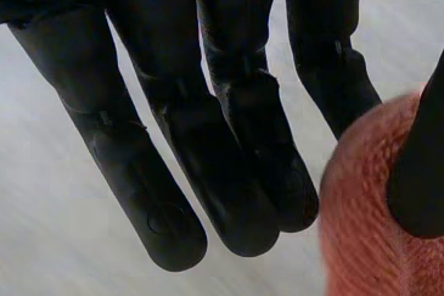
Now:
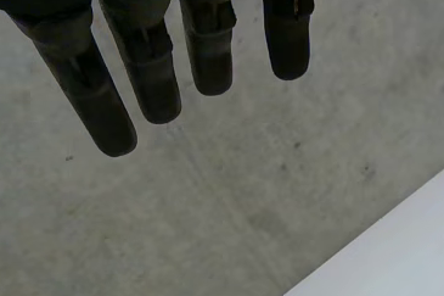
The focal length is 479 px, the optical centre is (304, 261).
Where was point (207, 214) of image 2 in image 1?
out of view
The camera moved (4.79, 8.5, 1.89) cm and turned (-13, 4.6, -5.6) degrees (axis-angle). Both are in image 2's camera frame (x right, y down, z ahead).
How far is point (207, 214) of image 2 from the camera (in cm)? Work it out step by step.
Match in image 1: out of view, so can't triangulate
Estimated depth: about 66.9 cm
